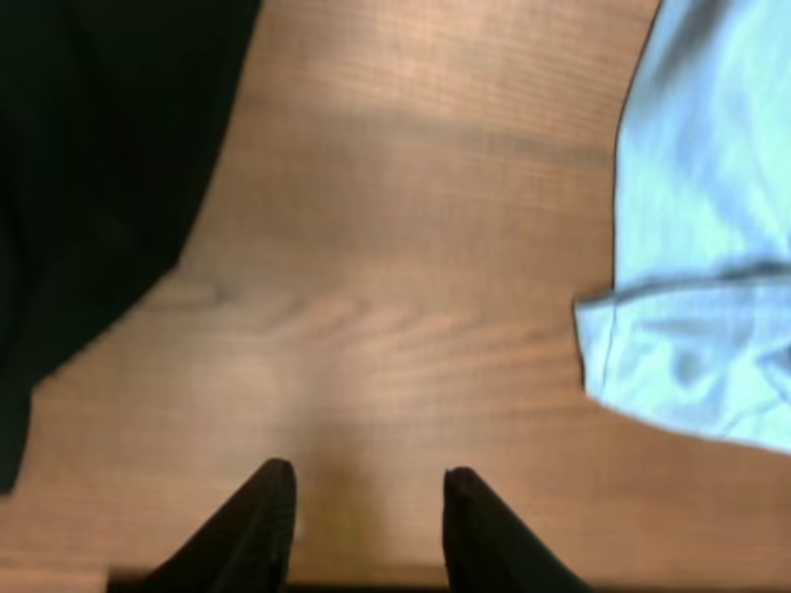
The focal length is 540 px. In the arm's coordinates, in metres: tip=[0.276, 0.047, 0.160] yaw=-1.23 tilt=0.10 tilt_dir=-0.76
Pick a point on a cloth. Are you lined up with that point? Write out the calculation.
Cloth: pixel (739, 343)
Spot straight below the gripper: (337, 225)
Error right in the image ≈ 0.216 m
Error up in the image ≈ -0.067 m
Image right, in the arm's axes = (cos(yaw), sin(yaw)) = (cos(-1.23), sin(-1.23)) = (0.334, -0.942)
Image up, in the arm's axes = (-sin(yaw), cos(yaw)) = (0.942, 0.334)
Move = error right × image right + error up × image up = 0.216 × (0.334, -0.942) + (-0.067) × (0.942, 0.334) = (0.009, -0.226) m
New position = tip + move = (0.276, 0.047) + (0.009, -0.226) = (0.285, -0.179) m
Distance to move = √(0.009² + (-0.226)²) = 0.226 m
Lined up (within 0.02 m)? 0.226 ≥ 0.02, so no
